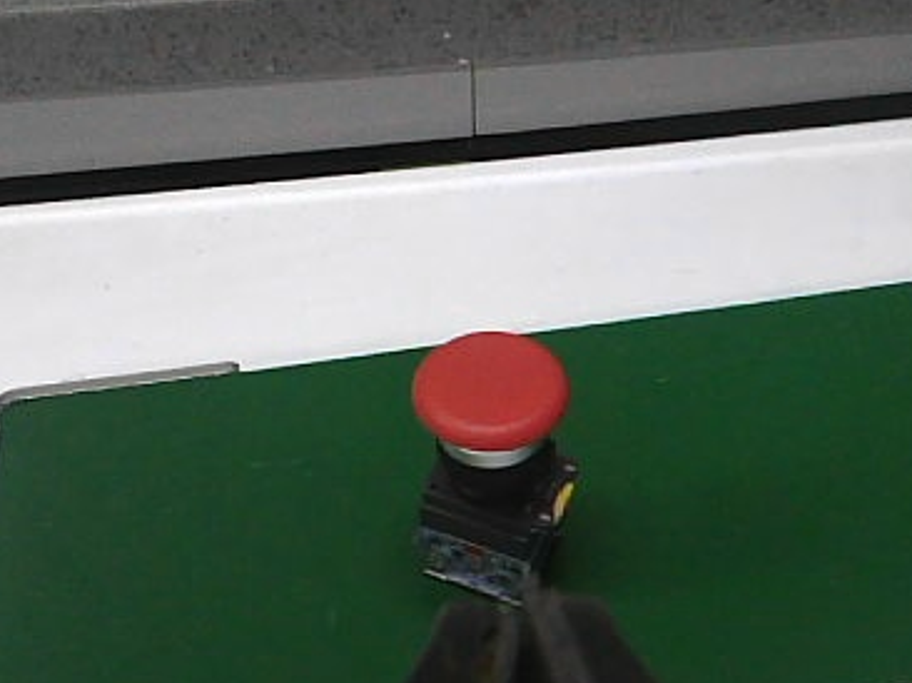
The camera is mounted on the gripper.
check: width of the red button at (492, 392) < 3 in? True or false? true
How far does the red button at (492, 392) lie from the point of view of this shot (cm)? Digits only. 29.8
